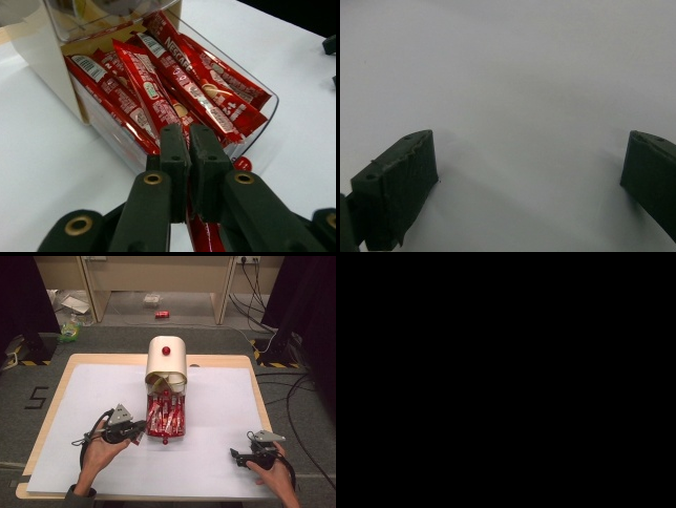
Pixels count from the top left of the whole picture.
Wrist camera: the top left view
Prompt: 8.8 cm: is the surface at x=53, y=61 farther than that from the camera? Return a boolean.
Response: true

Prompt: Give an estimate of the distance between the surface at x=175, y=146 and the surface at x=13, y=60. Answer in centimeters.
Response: 31.1 cm

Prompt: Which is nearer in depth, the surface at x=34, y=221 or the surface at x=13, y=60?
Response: the surface at x=34, y=221

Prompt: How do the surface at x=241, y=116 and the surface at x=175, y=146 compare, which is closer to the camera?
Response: the surface at x=175, y=146

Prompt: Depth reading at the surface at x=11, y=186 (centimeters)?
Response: 19.5 cm

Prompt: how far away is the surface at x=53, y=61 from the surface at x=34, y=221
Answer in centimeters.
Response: 12.7 cm

